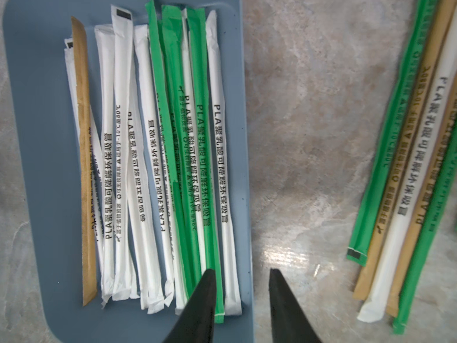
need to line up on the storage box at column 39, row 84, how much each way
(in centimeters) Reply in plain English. I'd say 18.0cm to the left and 7.3cm up.
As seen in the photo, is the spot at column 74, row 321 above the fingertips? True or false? False.
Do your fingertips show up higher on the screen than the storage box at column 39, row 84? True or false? False.
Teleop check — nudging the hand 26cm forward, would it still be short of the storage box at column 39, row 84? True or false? false
